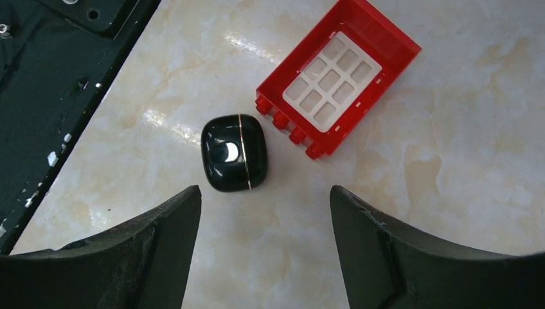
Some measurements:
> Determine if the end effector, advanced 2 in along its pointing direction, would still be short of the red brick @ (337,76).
yes
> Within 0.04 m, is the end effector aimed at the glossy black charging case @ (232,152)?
yes
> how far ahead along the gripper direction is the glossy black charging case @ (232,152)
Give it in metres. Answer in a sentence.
Counting only the direction the gripper points, the glossy black charging case @ (232,152) is ahead of the jaw tips by 0.040 m.
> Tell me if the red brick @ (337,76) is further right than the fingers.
yes
